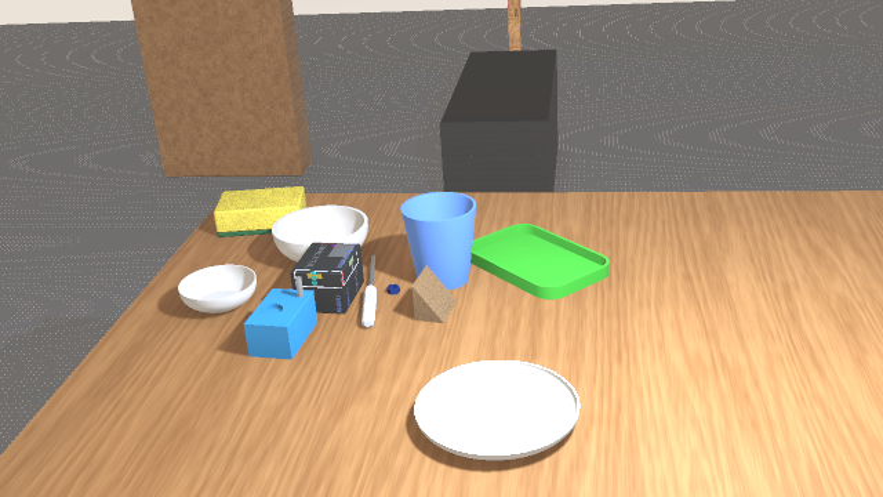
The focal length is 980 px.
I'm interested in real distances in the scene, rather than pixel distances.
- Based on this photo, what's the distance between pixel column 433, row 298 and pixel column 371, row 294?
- 7 cm
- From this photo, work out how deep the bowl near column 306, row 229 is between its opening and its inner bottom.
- 4 cm
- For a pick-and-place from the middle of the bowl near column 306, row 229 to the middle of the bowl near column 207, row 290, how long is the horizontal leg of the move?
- 15 cm
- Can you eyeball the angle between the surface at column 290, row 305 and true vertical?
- 89 deg
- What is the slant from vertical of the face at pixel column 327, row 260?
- 90 deg
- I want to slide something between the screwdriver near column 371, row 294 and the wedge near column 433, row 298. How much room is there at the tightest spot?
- 4 cm
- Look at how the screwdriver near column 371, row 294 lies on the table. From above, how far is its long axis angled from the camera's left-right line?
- 89 deg
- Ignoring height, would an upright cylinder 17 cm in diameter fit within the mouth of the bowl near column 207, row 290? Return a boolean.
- False
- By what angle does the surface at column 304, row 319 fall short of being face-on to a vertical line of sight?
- 90 deg
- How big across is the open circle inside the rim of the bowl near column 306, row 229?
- 11 cm
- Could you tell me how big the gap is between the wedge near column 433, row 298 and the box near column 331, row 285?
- 8 cm
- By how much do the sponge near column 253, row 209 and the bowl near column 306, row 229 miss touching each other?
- 3 cm
